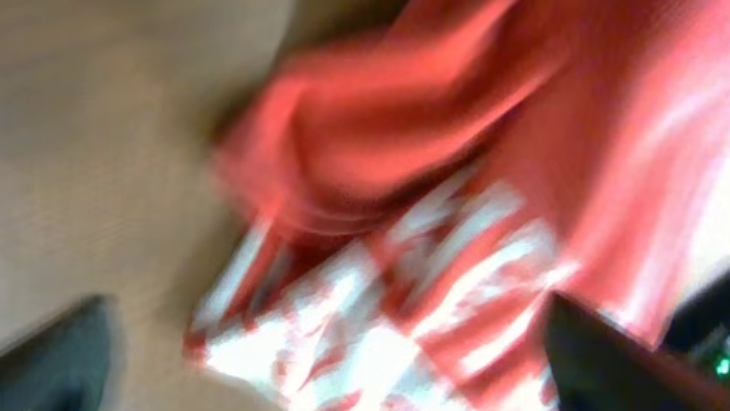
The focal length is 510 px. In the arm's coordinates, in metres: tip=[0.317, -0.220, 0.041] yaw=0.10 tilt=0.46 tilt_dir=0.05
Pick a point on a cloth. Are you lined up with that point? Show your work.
Cloth: at (471, 157)
Where the gripper would land: (241, 184)
Gap right in the image ≈ 0.061 m
Gap up in the image ≈ 0.005 m
Image right, in the arm's axes = (cos(yaw), sin(yaw)) = (cos(0.10), sin(0.10)) = (0.995, 0.100)
Image up, in the arm's axes = (-sin(yaw), cos(yaw)) = (-0.100, 0.995)
Move = gap right × image right + gap up × image up = 0.061 × (0.995, 0.100) + 0.005 × (-0.100, 0.995) = (0.060, 0.011) m
Target = tip + move = (0.317, -0.220) + (0.060, 0.011) = (0.377, -0.209) m
Length of the move = √(0.060² + 0.011²) = 0.061 m
Lined up (within 0.02 m)? 0.061 ≥ 0.02, so no
